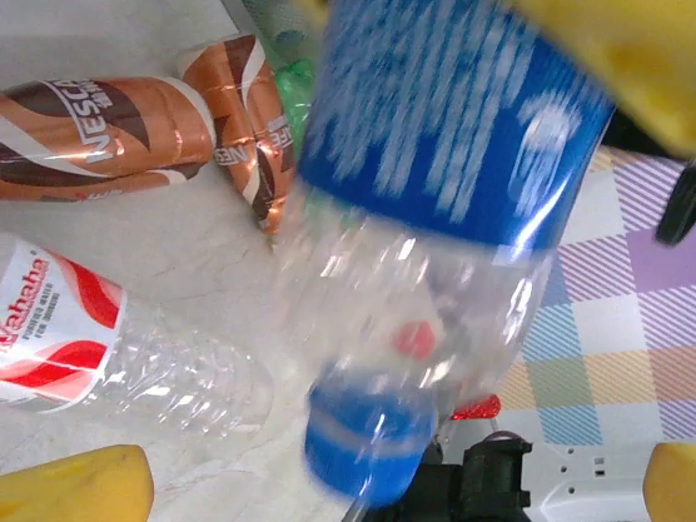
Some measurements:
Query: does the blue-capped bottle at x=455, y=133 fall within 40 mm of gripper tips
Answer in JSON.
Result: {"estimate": false}
